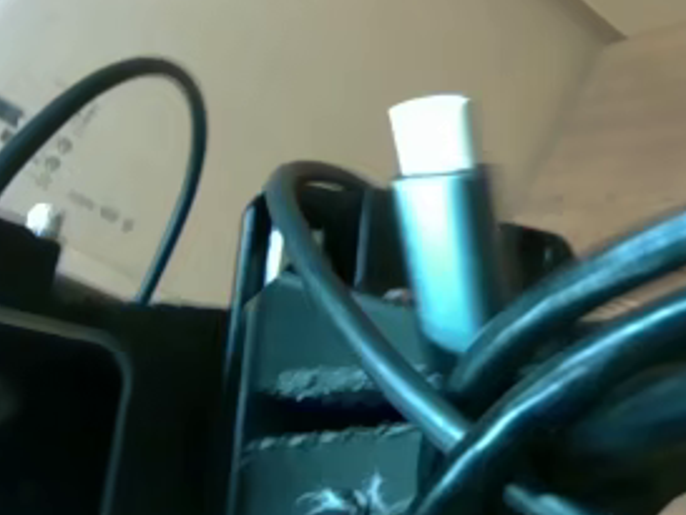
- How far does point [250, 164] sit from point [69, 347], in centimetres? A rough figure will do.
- 95 cm
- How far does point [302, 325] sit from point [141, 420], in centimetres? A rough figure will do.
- 4 cm
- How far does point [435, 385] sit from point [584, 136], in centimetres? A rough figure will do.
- 103 cm
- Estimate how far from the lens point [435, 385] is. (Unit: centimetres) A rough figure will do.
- 10 cm
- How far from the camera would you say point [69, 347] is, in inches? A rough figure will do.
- 5 in
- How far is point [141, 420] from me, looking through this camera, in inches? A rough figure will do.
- 6 in
